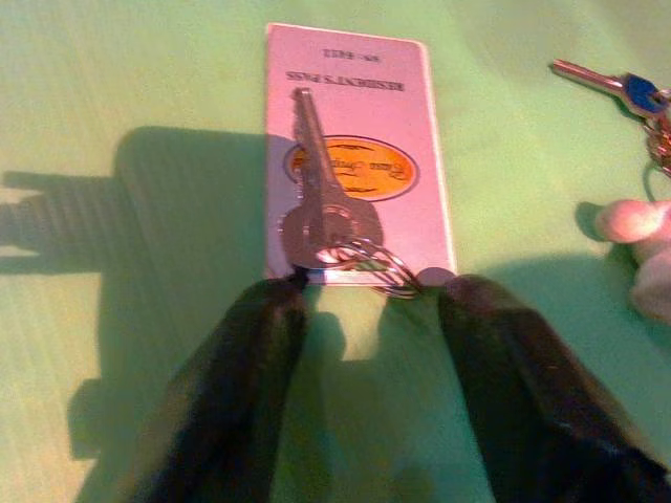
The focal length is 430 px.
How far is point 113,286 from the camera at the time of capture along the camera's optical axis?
9.8 cm

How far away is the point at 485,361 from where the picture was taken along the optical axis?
8.0 centimetres

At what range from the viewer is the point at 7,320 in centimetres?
9.1

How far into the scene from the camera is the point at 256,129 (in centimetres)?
11.7

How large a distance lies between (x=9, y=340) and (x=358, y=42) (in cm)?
12.0

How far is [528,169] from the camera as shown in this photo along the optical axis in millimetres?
134

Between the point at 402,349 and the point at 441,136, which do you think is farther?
the point at 441,136

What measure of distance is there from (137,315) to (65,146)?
4.8 centimetres

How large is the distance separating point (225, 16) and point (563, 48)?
119mm

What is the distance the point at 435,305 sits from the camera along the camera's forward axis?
0.355 ft

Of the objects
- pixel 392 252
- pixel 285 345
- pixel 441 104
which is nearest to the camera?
pixel 285 345

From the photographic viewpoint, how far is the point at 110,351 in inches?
3.67

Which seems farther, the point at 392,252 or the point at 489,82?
the point at 489,82

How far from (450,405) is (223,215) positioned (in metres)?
0.072

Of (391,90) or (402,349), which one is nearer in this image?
(402,349)

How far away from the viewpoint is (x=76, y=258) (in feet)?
0.323

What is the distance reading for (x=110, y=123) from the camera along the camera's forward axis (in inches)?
4.37

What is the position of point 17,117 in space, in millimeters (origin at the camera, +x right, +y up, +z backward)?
(-81, 34, -106)

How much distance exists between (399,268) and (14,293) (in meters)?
0.088

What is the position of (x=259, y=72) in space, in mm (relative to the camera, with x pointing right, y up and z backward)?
(-23, 53, -123)

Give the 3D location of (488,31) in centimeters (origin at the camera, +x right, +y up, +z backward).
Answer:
(5.2, 7.8, -14.8)

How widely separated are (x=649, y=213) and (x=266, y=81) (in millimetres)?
119

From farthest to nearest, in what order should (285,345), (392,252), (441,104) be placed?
1. (441,104)
2. (392,252)
3. (285,345)
